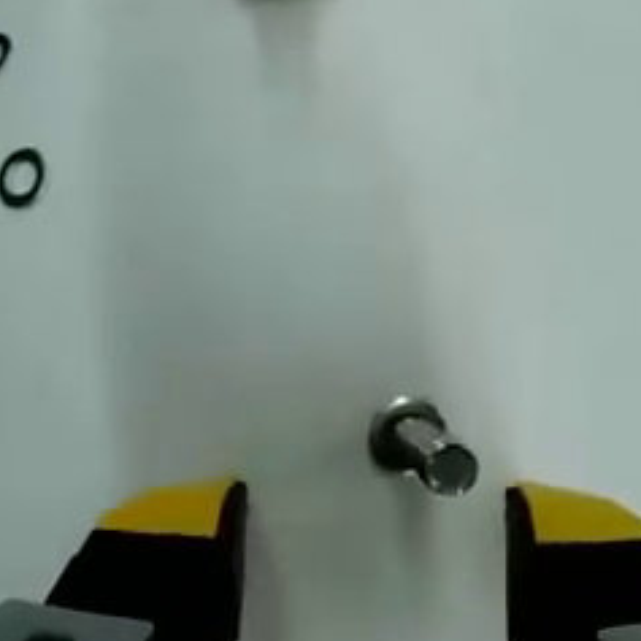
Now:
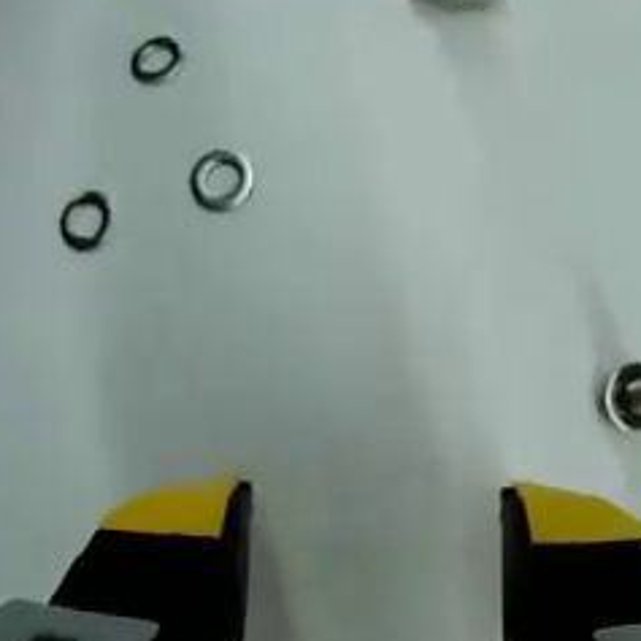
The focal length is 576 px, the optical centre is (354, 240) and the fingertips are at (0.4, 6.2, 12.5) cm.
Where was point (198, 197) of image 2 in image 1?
[4, 194]
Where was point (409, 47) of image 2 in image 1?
[222, 36]
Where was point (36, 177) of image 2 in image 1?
out of view
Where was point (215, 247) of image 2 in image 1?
[21, 243]
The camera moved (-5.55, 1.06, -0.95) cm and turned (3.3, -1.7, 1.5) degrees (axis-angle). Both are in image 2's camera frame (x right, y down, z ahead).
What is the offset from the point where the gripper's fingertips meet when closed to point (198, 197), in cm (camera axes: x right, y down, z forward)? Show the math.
Match in image 1: (4, 194)
Lens distortion: too large to triangulate
Estimated depth ≈ 16.5 cm
Right of the camera = (x - centre x) * depth / focal length = (198 - 354) * 16.5 / 576 = -4.5 cm
Down from the camera = (y - centre y) * depth / focal length = (197 - 240) * 16.5 / 576 = -1.2 cm
From the fingertips = (right, down, depth) - fingertips = (-4.5, -1.2, 16.5) - (0.4, 6.2, 12.5) = (-4.9, -7.4, 4.0) cm
If I closed now, would that point be between the fingertips? no
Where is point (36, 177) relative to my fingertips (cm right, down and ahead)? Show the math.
Match in image 1: out of view, so can't triangulate
Estimated depth ≈ 16.8 cm
Right of the camera ≈ -10.4 cm
Down from the camera ≈ -2.1 cm
From the fingertips = (right, down, depth) - fingertips = (-10.4, -2.1, 16.8) - (0.4, 6.2, 12.5) = (-10.8, -8.3, 4.3) cm
If I closed now, would that point be between the fingertips? no
